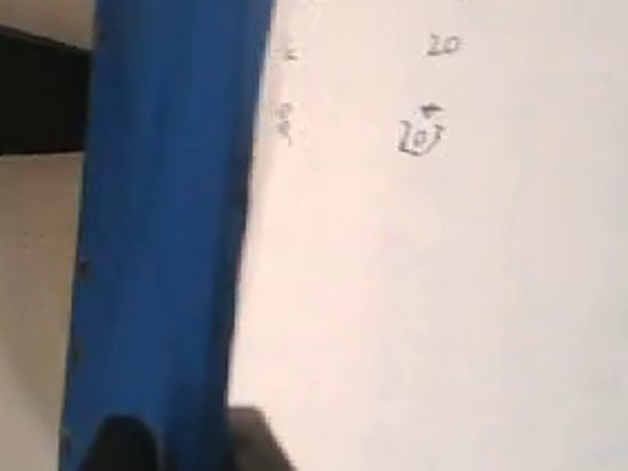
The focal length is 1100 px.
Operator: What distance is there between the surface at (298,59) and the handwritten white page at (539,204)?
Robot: About 5.9 centimeters
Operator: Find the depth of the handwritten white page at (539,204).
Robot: About 21.2 centimeters
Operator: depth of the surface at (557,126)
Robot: About 21.0 centimeters
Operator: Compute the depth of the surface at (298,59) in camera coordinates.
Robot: About 23.3 centimeters
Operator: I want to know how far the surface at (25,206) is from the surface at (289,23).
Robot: About 10.0 centimeters
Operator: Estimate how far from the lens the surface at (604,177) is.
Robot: About 20.7 centimeters
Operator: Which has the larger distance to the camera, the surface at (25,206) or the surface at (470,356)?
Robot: The surface at (25,206)
